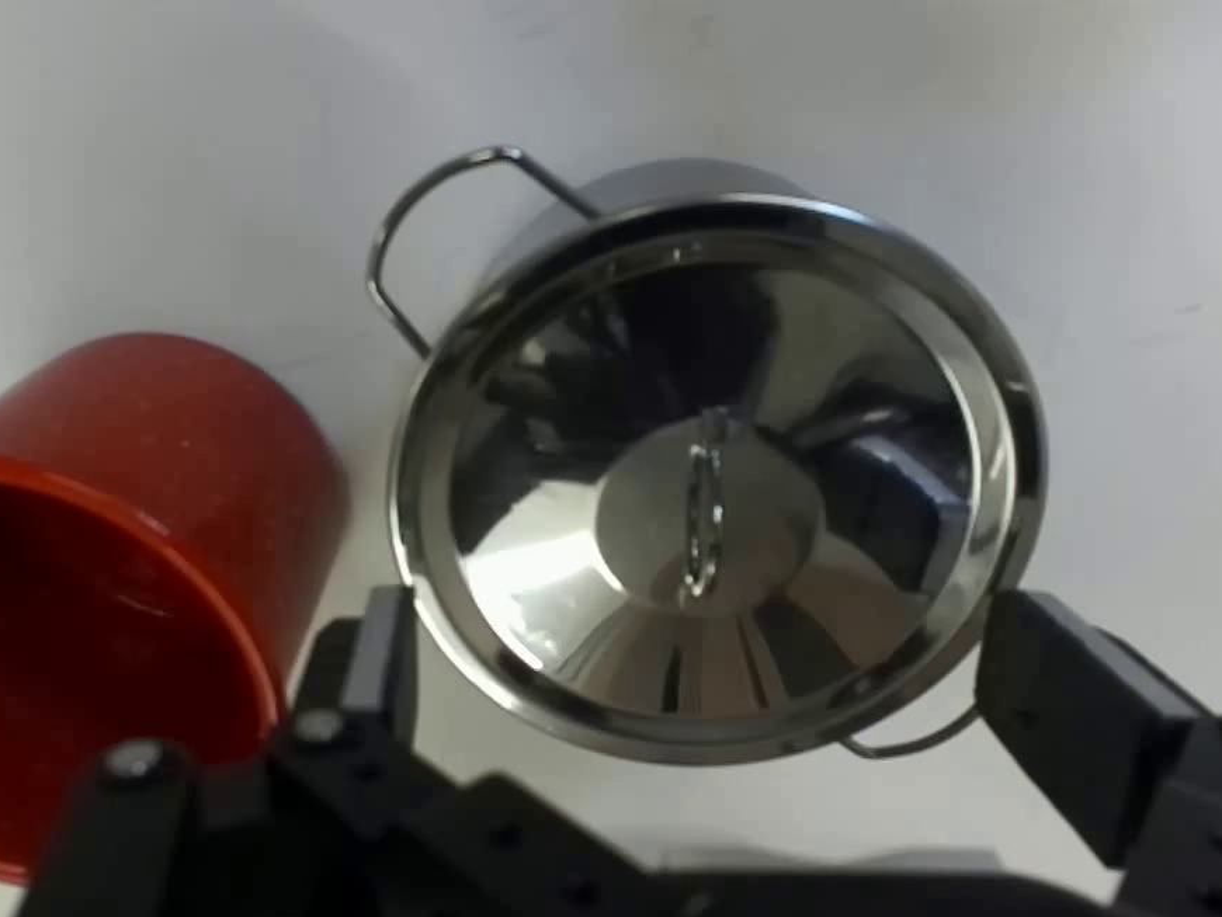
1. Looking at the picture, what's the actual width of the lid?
99 millimetres
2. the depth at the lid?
159 millimetres
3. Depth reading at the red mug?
244 millimetres
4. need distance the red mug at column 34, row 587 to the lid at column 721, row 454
170 millimetres
